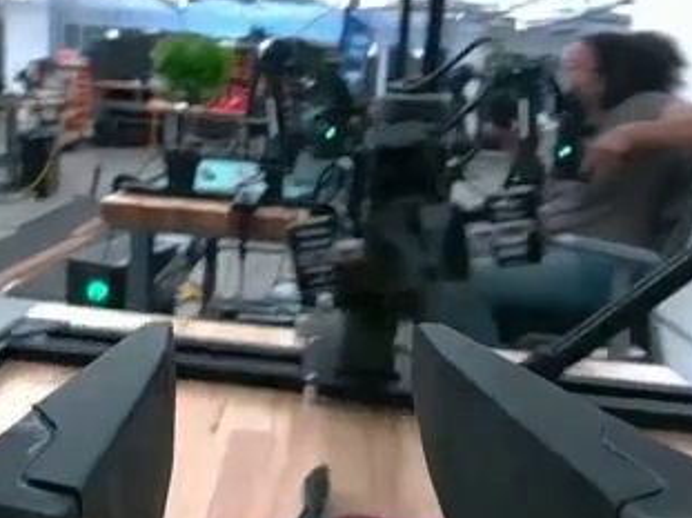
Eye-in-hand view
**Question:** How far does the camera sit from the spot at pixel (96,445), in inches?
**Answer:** 2.6 in

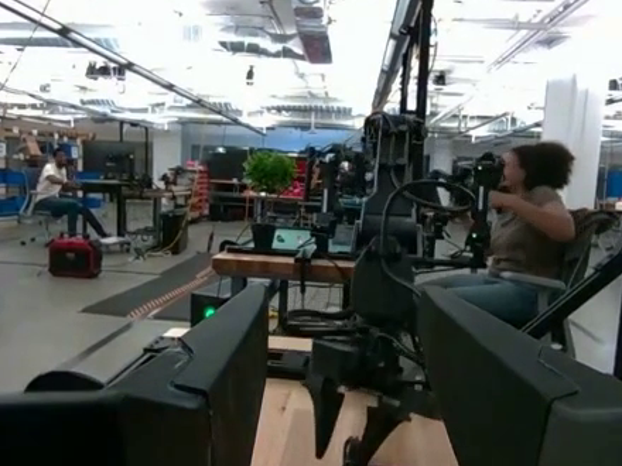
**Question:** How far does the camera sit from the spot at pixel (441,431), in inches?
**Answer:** 22.6 in

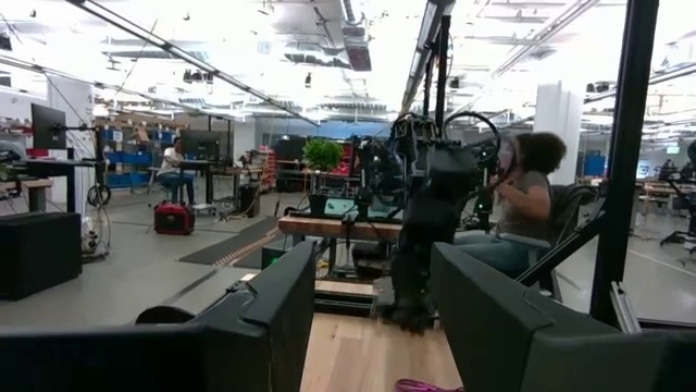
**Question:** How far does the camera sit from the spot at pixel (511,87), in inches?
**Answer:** 195.4 in

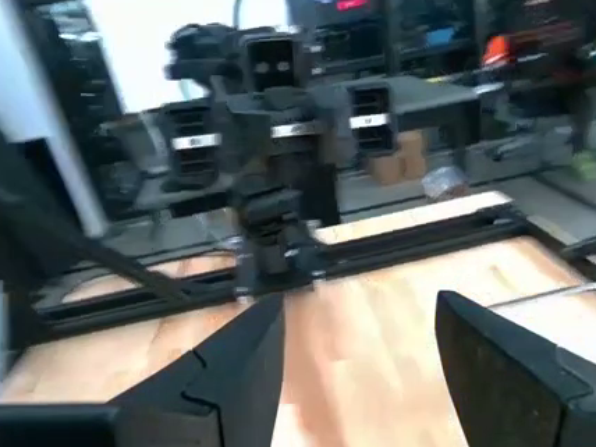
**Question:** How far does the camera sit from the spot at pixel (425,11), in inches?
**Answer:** 126.1 in

